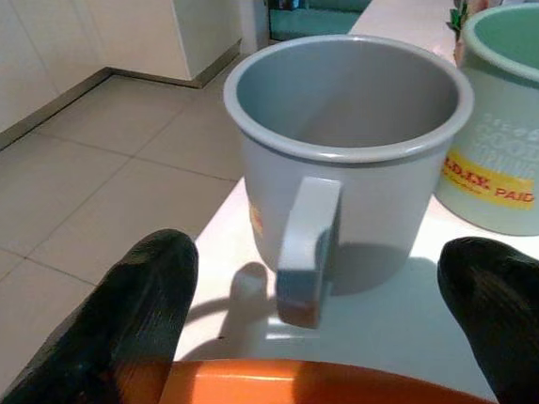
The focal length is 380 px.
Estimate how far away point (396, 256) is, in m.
0.15
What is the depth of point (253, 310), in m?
0.15
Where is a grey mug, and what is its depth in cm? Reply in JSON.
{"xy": [341, 164], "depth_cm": 10.8}
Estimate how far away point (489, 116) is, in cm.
15.3
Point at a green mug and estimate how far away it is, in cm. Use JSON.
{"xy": [530, 121], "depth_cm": 14.1}
